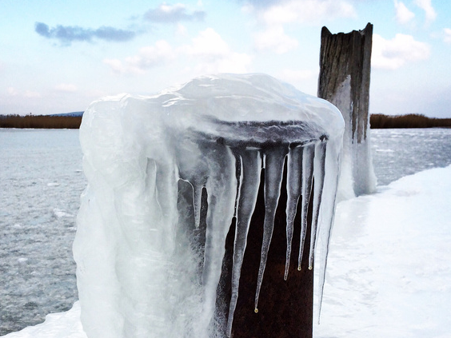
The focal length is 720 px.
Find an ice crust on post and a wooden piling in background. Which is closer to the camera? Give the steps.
Ice crust on post: pixel (191, 218), depth ≈ 126.9 cm
Wooden piling in background: pixel (349, 97), depth ≈ 368.4 cm
Comparison: 126.9 < 368.4
Answer: ice crust on post
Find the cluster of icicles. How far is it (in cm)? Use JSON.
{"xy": [246, 184], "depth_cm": 122.5}
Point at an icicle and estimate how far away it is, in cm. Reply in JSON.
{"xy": [243, 220], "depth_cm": 124.3}
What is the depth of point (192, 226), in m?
1.27
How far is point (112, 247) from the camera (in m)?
1.35
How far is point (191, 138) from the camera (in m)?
1.20
